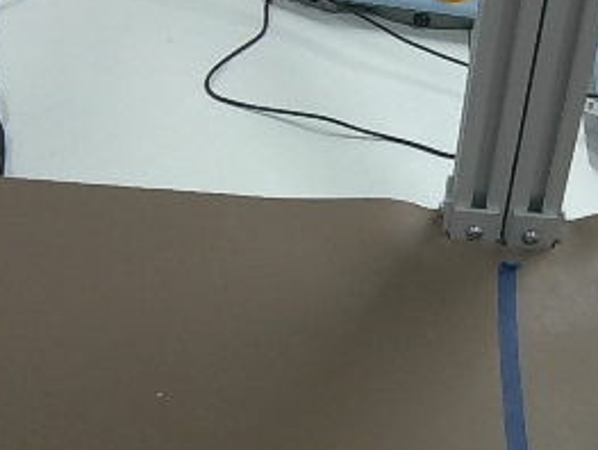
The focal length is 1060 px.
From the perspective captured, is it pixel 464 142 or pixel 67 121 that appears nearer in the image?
pixel 464 142

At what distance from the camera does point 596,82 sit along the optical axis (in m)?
0.89

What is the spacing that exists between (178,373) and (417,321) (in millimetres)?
124

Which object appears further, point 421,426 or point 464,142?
point 464,142

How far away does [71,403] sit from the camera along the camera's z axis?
1.679 feet

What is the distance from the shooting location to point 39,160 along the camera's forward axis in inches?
32.73

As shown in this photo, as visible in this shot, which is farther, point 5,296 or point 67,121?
point 67,121

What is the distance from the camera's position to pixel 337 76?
94.2 centimetres

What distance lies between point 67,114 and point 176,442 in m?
0.45

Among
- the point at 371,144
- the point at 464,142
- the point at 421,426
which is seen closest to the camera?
the point at 421,426

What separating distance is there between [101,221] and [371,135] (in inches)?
12.57

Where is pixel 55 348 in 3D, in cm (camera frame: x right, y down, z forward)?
(-11.7, 6.0, 53.8)

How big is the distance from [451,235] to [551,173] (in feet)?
0.23

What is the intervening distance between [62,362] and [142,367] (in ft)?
0.12

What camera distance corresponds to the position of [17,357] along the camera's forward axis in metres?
0.53

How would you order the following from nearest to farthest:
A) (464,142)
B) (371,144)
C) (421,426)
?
(421,426) → (464,142) → (371,144)

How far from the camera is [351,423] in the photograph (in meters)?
0.50

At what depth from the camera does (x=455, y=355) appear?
535mm

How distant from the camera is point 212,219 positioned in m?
0.62

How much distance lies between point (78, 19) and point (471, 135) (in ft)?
1.78

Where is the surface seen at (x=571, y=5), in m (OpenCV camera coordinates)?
(0.133, -0.107, 0.501)

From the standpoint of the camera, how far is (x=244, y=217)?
2.022 feet

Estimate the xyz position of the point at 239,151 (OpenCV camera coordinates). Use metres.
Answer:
(-0.046, -0.059, 0.852)
